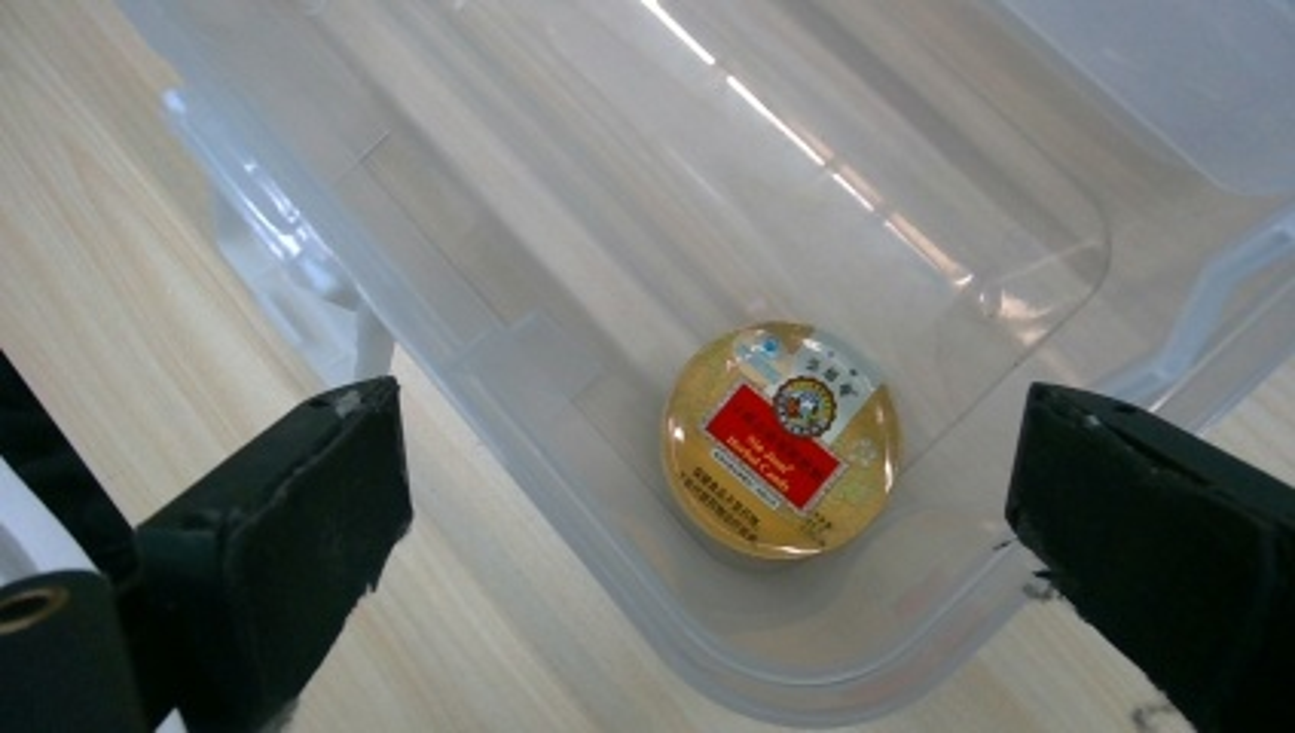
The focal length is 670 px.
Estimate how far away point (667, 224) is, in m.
0.232
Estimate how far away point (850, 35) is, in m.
0.236
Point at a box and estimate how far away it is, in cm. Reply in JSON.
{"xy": [545, 187], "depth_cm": 23.7}
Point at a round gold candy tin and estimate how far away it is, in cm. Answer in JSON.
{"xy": [780, 450], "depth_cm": 19.1}
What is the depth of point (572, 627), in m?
0.218
